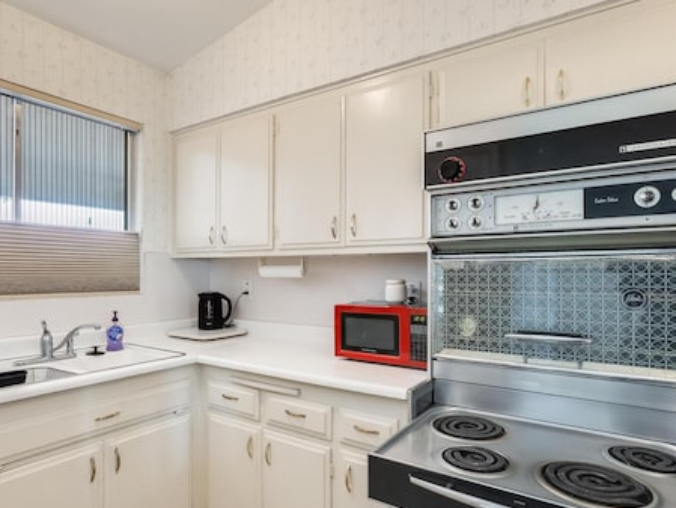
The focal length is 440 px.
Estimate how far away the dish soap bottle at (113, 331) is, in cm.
245.9
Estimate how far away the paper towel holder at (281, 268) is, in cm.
261.7
